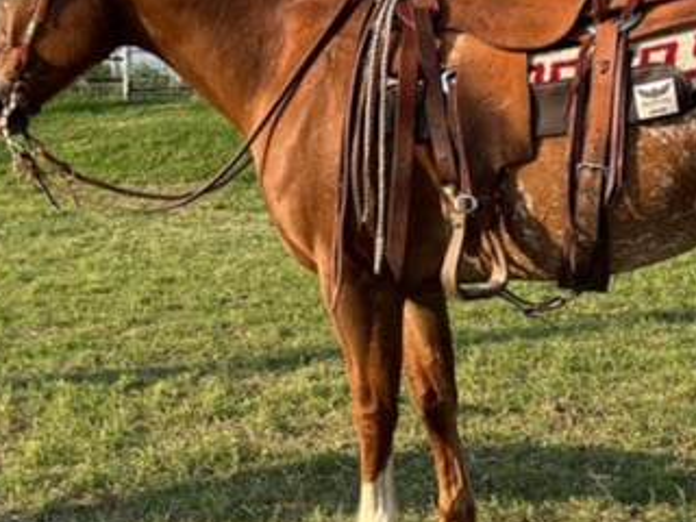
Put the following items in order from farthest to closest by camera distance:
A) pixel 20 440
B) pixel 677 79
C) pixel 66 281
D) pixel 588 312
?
1. pixel 66 281
2. pixel 588 312
3. pixel 20 440
4. pixel 677 79

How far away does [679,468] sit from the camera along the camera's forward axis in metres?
4.10

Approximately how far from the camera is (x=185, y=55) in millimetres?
3424

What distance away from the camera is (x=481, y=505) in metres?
3.87

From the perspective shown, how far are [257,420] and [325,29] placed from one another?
84.1 inches

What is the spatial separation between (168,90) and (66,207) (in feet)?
23.7

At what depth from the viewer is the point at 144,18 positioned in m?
3.42

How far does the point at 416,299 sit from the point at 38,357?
3.12m

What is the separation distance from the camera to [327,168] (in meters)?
3.16

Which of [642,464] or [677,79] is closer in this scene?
[677,79]

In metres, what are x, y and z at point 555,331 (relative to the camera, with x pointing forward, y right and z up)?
(6.10, 1.18, -0.40)

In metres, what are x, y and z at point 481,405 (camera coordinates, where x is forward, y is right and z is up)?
(4.94, 0.61, -0.66)

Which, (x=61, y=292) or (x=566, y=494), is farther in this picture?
(x=61, y=292)

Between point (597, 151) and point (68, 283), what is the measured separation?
5.58 m

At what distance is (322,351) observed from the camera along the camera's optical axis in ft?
19.4

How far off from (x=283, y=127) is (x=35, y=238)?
22.9 ft

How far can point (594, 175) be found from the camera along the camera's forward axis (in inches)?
114

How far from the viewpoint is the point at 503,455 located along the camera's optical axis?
432cm

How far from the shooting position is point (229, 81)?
341cm

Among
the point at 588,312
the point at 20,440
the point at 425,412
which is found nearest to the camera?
the point at 425,412

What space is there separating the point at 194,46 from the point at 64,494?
1754 mm

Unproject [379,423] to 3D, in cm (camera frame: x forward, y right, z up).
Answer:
(329, 10, -49)

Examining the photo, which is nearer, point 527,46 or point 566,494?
point 527,46
